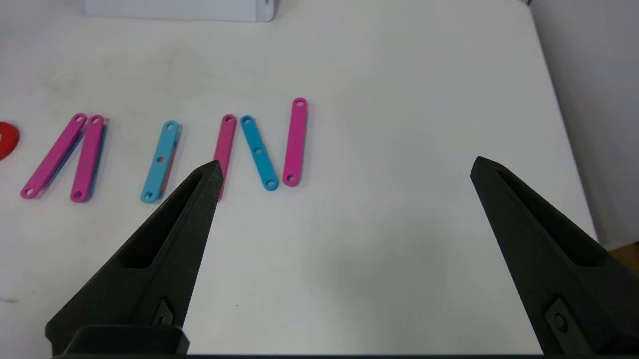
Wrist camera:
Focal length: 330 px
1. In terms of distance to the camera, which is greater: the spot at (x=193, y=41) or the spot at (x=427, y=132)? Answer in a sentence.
Given the spot at (x=193, y=41) and the spot at (x=427, y=132), the farther one from the lens is the spot at (x=193, y=41).
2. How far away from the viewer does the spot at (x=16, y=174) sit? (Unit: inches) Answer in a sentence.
The spot at (x=16, y=174) is at a depth of 16.3 in.
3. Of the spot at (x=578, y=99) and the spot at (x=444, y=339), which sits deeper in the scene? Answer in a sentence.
Of the two, the spot at (x=578, y=99) and the spot at (x=444, y=339), the farther is the spot at (x=578, y=99).
